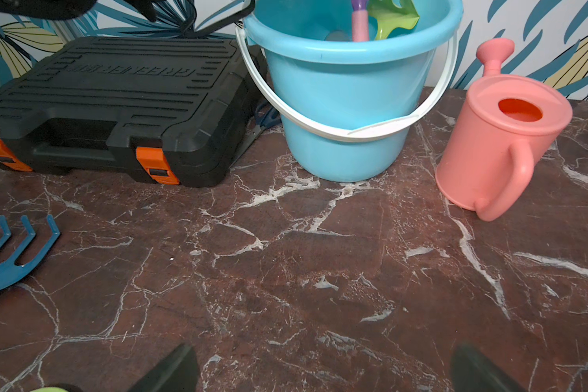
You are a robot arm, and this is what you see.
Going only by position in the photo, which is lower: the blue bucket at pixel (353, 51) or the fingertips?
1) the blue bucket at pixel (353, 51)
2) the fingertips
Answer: 2
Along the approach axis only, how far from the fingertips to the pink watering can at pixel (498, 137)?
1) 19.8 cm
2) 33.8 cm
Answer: 1
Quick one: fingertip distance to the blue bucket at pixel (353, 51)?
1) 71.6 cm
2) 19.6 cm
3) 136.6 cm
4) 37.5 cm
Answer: 2
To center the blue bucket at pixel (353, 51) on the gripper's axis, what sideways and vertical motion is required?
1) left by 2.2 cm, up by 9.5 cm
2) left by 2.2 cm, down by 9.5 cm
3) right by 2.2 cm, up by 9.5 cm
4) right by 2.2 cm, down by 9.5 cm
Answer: 3
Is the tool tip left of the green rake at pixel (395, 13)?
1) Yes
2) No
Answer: 1
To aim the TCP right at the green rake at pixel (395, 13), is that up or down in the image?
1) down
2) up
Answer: 2
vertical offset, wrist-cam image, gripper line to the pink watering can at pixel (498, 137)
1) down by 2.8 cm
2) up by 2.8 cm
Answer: 2
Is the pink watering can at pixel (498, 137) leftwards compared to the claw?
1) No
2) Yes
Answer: 1
